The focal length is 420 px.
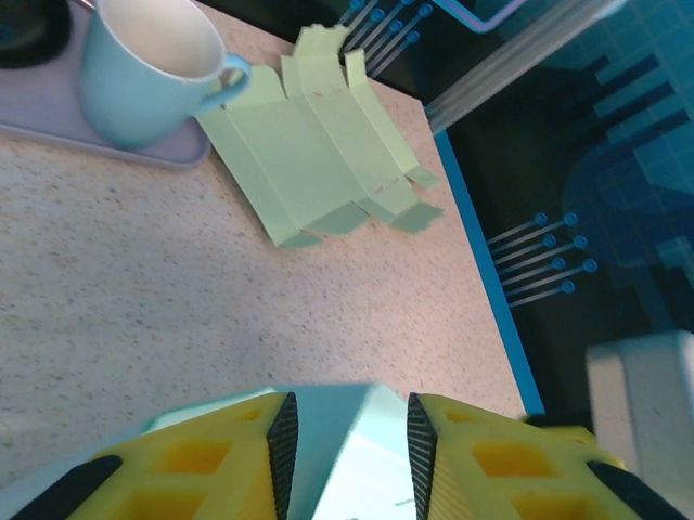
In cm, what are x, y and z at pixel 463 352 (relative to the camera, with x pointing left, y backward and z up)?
(-14.9, -54.0, -11.9)

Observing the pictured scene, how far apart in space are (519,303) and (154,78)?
1.946ft

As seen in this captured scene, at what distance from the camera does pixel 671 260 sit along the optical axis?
526 millimetres

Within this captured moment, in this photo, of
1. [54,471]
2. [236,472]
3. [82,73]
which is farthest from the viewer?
[82,73]

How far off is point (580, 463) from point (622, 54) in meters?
0.69

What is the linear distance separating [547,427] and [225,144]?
1.128 ft

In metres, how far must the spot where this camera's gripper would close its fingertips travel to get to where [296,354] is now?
0.29

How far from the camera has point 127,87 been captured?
0.27 meters

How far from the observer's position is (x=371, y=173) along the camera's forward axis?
0.55 meters

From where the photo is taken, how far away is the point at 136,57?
0.25m

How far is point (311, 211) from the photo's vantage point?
1.444ft

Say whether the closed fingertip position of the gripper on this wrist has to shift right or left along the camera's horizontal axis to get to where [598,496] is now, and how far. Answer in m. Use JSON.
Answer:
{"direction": "right", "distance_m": 0.031}

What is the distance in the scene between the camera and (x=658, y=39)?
21.27 inches

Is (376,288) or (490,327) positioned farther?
(490,327)

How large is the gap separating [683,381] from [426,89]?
27.44 inches

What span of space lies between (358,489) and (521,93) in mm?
656

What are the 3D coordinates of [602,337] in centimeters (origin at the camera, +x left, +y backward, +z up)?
(-35.4, -58.0, -10.8)

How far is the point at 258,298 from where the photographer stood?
372 mm

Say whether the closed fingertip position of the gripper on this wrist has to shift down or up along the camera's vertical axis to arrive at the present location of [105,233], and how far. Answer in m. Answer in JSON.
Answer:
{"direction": "up", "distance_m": 0.053}

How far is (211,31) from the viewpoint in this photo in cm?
30.5

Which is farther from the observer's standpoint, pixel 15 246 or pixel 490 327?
pixel 490 327

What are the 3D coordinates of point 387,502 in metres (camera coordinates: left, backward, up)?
(-0.022, -0.224, -0.130)

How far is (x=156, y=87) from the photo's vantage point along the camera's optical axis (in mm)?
272

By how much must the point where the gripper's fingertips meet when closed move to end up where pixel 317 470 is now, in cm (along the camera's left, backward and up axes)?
(0.8, -0.5, -1.5)

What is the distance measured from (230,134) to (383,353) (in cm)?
26.9

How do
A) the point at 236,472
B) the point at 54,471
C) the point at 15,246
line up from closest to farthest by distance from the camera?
1. the point at 236,472
2. the point at 54,471
3. the point at 15,246

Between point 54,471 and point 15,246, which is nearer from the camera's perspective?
point 54,471
